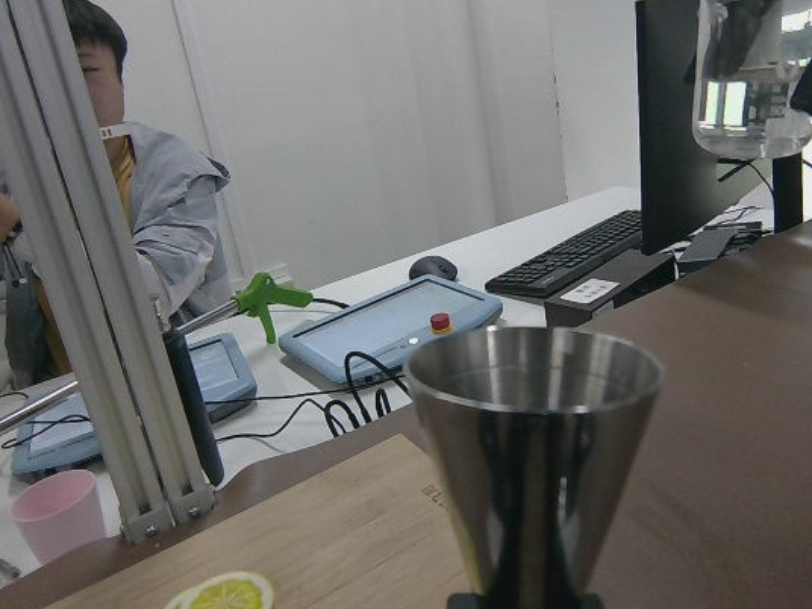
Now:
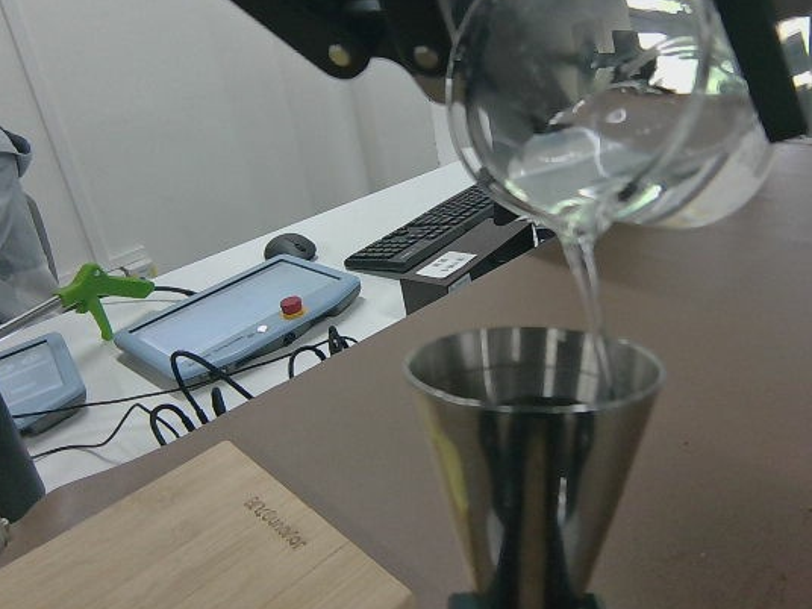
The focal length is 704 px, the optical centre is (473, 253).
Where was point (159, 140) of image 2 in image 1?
[307, 166]
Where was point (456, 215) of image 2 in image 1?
[594, 246]
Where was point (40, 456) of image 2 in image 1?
[219, 441]
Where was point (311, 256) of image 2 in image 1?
[453, 278]
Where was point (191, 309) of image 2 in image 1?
[346, 320]
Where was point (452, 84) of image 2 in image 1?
moved
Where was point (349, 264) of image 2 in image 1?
[489, 287]
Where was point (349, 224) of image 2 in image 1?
[487, 250]
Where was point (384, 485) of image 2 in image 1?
hidden
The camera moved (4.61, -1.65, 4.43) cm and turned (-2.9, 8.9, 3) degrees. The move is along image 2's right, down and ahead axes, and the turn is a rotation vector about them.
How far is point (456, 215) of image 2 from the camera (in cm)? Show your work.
Same point in image 1: (594, 246)
Lens distortion: small
With the camera's turn undone = (594, 246) rotated by (2.9, -8.9, -3) degrees = (482, 207)
Shift in x = 482 - 456 = 26 px
Pixels from centre = 482 - 473 = 9 px
Depth = (focal length * move right - pixels from centre * move ahead) / shift = (704 * 4.61 - 9 * 4.43) / 26 = (3245.44 - 39.87) / 26 = 3205.57 / 26 = 123.3 cm
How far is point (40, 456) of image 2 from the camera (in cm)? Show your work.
Same point in image 1: (219, 441)
Lens distortion: small
With the camera's turn undone = (219, 441) rotated by (2.9, -8.9, -3) degrees = (102, 432)
Shift in x = 102 - 40 = 62 px
Pixels from centre = 102 - 473 = -371 px
Depth = (focal length * move right - pixels from centre * move ahead) / shift = (704 * 4.61 - (-371) * 4.43) / 62 = (3245.44 - (-1643.53)) / 62 = 4888.97 / 62 = 78.9 cm
